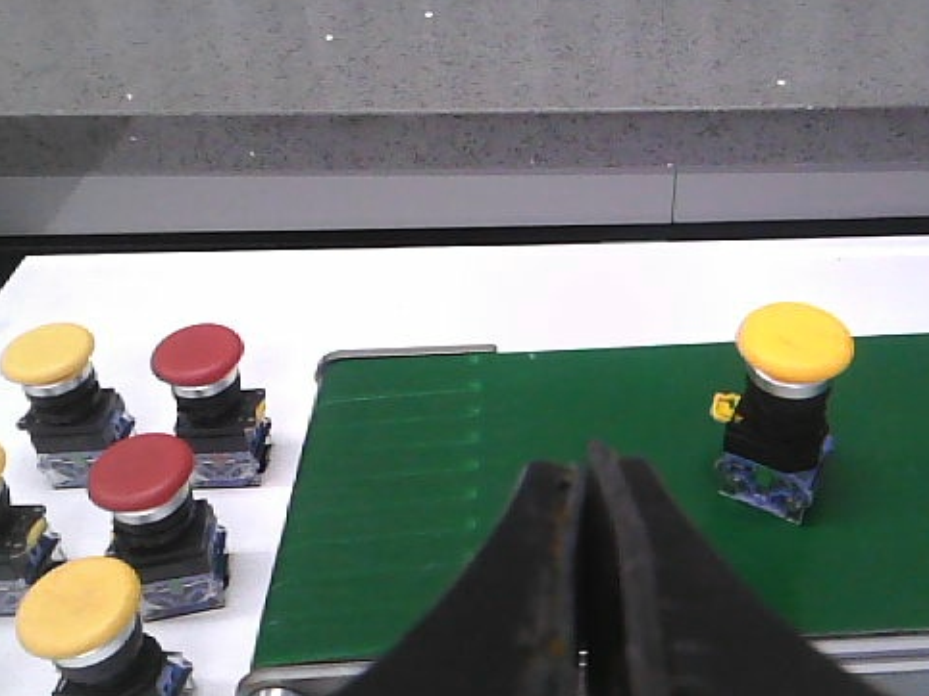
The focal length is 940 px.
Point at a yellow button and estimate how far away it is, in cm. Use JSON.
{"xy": [795, 343], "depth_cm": 31.4}
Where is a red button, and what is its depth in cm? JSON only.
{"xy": [141, 472], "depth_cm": 35.7}
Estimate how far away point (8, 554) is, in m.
0.372
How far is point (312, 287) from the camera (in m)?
0.576
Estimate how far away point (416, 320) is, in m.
0.549
